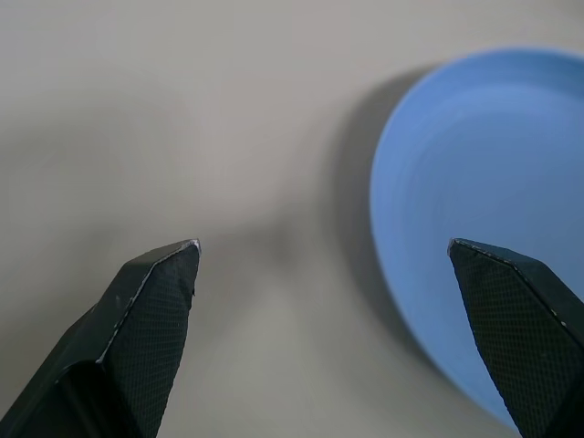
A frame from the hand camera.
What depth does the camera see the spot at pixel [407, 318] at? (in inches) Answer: 5.4 inches.
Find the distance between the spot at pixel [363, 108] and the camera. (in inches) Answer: 7.5 inches.
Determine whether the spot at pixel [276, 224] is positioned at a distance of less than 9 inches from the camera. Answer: Yes.
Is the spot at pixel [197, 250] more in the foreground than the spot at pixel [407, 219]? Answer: Yes.
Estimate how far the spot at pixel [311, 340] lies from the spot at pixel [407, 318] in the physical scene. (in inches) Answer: 1.5 inches.
